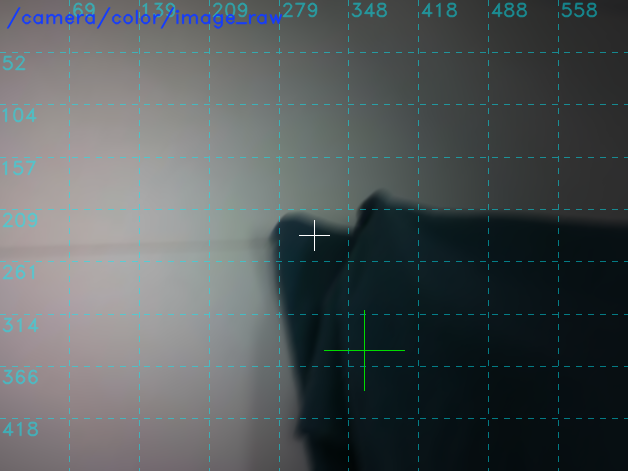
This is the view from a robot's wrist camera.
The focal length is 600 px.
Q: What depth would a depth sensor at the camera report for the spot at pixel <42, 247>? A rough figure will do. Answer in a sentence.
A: It's about 30 cm away.
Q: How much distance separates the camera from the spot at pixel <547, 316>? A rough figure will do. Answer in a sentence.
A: The spot at pixel <547, 316> sits about 32 cm away.
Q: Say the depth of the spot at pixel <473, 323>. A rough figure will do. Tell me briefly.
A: 30 cm.
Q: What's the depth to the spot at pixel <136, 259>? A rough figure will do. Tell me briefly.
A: 30 cm or so.
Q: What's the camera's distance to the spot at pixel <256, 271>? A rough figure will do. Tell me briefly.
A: Depth: 31 cm.
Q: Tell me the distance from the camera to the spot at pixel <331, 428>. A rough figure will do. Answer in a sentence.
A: The spot at pixel <331, 428> sits about 24 cm away.
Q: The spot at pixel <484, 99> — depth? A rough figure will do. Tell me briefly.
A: Close to 57 cm.
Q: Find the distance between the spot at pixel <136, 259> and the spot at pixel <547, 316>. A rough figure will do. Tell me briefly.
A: Looks like 22 cm.
